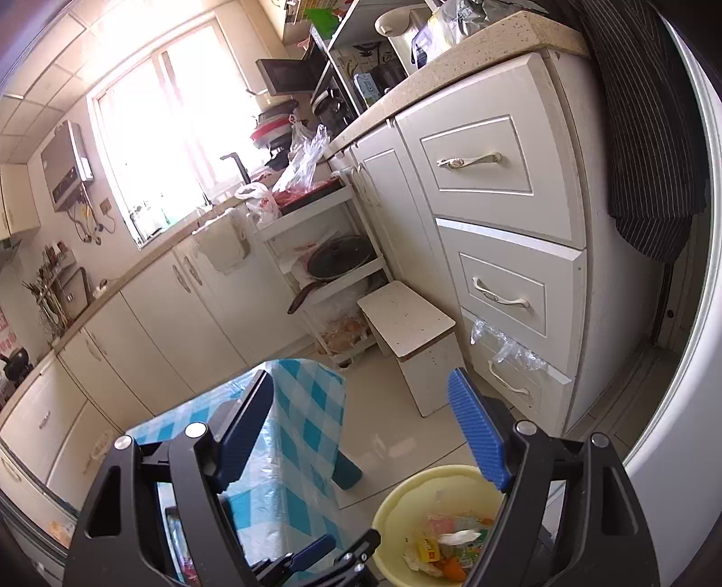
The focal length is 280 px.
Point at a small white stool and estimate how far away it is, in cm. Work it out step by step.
Location: (412, 328)
Edge pixels: (395, 356), (454, 320)
Size in pixels = sqrt((454 - 395)^2 + (356 - 320)^2) = 69 px
Physical size ≈ 17.2 cm
Depth = focal length * physical size / size in pixels = 280 * 17.2 / 69 = 69.8 cm
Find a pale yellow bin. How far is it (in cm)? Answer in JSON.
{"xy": [450, 490], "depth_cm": 37.1}
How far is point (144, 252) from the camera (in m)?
1.36
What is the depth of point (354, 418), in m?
0.86
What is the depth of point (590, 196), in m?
0.21
